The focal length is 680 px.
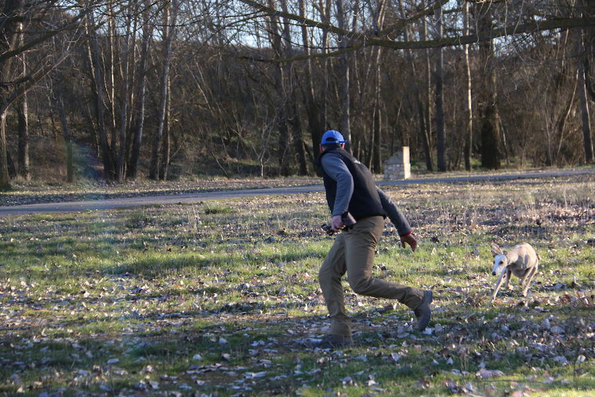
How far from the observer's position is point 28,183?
3086cm

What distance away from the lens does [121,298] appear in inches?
382

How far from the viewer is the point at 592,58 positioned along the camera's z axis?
2736 cm

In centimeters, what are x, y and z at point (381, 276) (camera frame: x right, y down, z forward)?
(132, 121, 1059)

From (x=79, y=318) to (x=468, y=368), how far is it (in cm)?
475

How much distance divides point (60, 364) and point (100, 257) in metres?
6.81

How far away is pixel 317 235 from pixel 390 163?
17.0 metres

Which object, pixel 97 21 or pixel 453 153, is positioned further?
pixel 453 153

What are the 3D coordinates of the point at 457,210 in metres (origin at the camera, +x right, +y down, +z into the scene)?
(4.13, 0.30, 17.52)

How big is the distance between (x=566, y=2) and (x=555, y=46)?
79.7 feet

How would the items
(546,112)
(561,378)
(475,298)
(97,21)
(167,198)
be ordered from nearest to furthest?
(561,378) → (475,298) → (97,21) → (167,198) → (546,112)

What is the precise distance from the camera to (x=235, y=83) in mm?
46688

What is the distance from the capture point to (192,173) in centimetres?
4203

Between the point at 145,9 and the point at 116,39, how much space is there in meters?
23.7

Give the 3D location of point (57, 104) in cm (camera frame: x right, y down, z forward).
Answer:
(-1413, -555, 3994)

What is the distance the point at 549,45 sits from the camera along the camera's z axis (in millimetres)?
35219

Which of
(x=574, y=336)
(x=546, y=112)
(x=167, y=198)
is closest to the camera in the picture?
(x=574, y=336)

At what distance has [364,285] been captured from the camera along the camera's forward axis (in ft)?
22.1

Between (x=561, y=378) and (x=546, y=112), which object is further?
(x=546, y=112)

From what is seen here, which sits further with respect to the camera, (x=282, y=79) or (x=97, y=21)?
(x=282, y=79)

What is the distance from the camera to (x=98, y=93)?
1337 inches

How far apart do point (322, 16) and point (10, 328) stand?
12636 mm

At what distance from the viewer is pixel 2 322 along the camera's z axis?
809 centimetres
